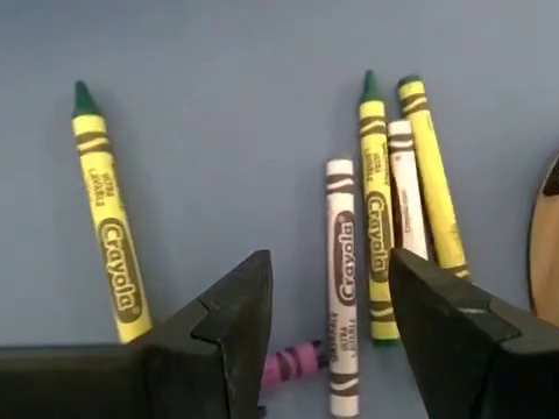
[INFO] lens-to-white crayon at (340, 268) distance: 11.7 cm.
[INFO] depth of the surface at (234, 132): 12.4 cm.
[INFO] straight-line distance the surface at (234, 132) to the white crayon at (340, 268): 5.5 cm.
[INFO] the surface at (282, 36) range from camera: 13.3 cm.
